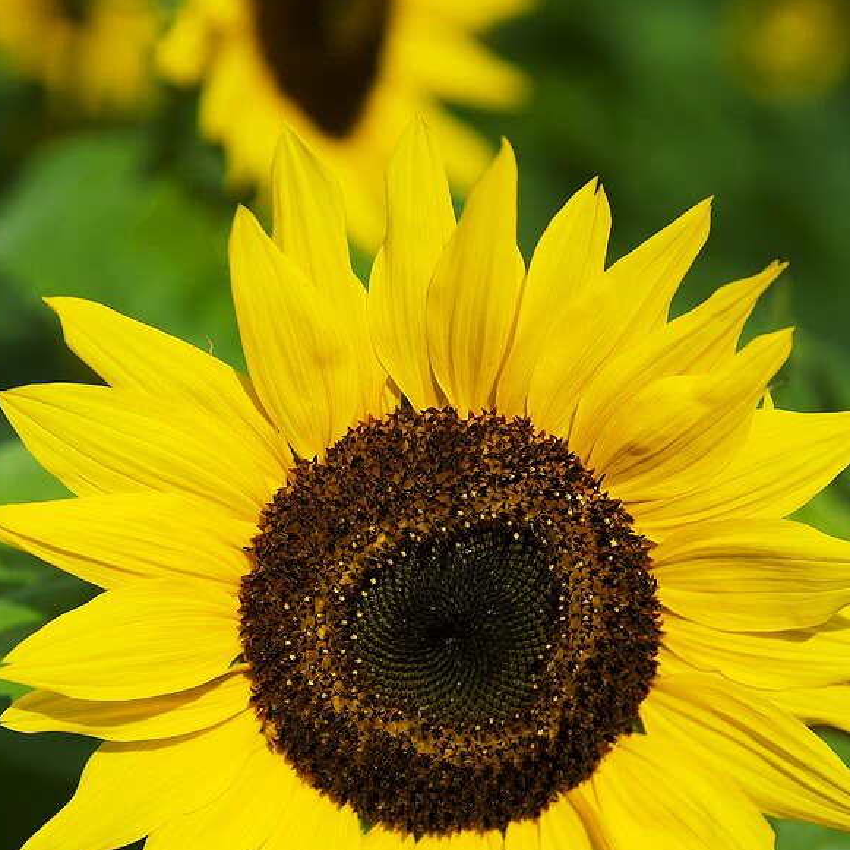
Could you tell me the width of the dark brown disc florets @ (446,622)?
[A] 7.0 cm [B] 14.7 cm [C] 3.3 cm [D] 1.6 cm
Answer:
A
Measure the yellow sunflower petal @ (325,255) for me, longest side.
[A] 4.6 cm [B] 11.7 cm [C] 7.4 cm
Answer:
A
